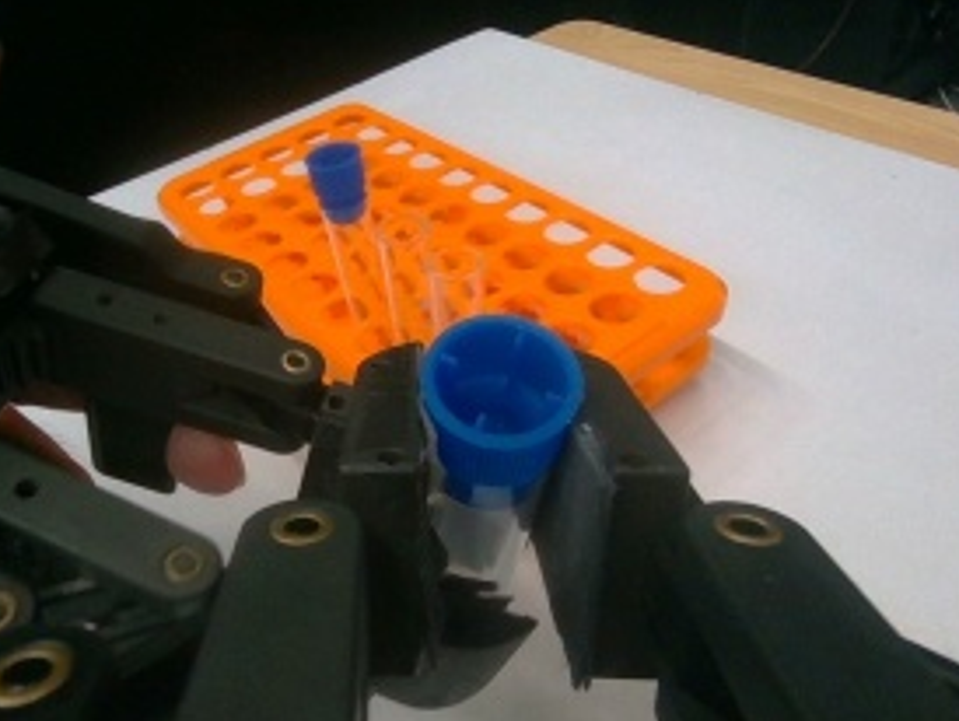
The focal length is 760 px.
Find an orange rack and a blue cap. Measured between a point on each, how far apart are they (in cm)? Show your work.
Orange rack: pixel (579, 274), depth ≈ 27.7 cm
Blue cap: pixel (337, 162), depth ≈ 21.0 cm
Difference in the image plane ≈ 8.5 cm
Depth difference = 27.7 - 21.0 = 6.7 cm
Straight-line distance = sqrt(difference in the image plane^2 + depth difference^2) = sqrt(8.5^2 + 6.7^2) = 10.8 cm
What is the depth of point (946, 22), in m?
1.515
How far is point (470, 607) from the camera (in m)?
0.092
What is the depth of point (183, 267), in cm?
14.1
